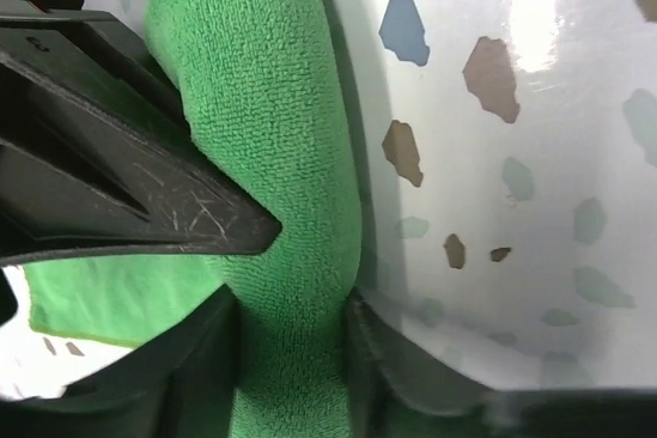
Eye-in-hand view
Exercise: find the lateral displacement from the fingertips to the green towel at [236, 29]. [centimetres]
left: 1.1 centimetres
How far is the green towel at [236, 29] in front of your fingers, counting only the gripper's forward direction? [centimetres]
2.6 centimetres
